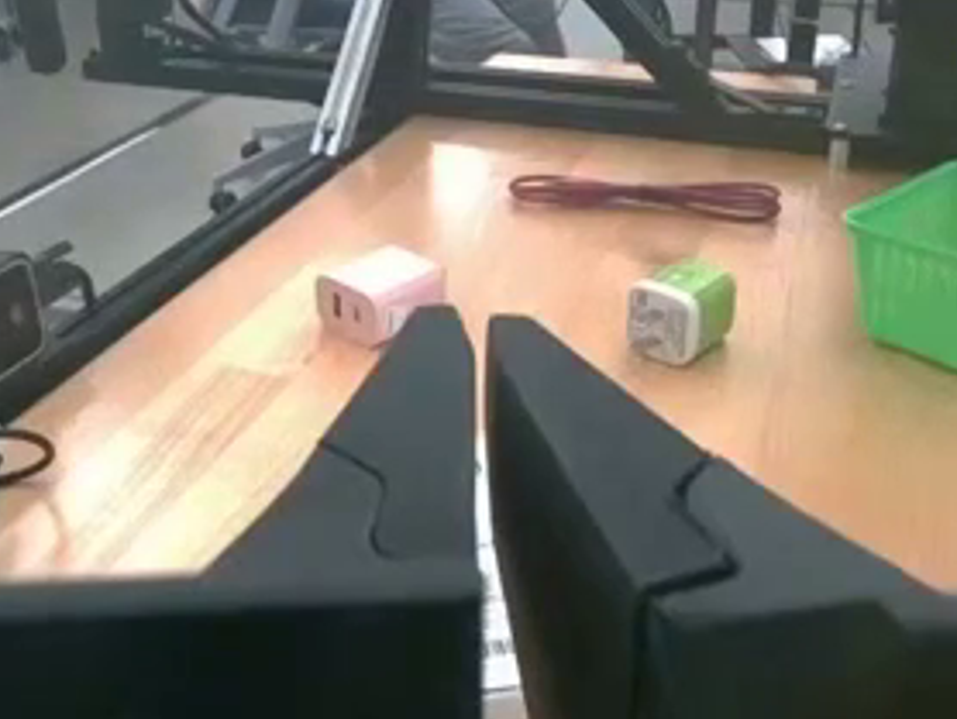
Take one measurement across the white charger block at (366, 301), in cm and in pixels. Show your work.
Physical size ≈ 5.9 cm
Endpoints: (320, 320), (442, 272)
Apparent size = √((442 - 320)² + (320 - 272)²) = 131 px
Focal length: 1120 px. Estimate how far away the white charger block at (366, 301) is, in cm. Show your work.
Distance = focal length · physical size / apparent size = 1120 · 5.9 / 131 = 50.4 cm
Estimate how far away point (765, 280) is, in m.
0.55
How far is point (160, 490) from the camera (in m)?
0.40
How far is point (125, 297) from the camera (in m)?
0.53
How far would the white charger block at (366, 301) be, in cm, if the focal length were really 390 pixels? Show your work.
Distance = focal length · physical size / apparent size = 390 · 5.9 / 131 = 17.6 cm
